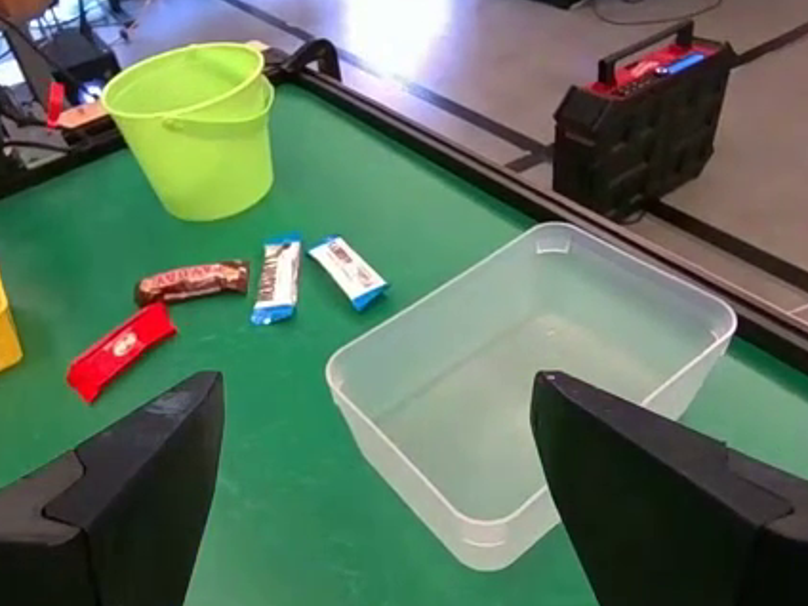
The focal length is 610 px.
Tell me how much farther the gripper must advance to line up with the red KitKat bar seen at (x=111, y=357).
262 mm
Tell me how much farther the gripper must advance to line up with the brown candy bar seen at (x=204, y=281).
306 mm
what's the side-to-side gap from the fingers to the brown candy bar seen at (x=204, y=281)
left by 102 mm
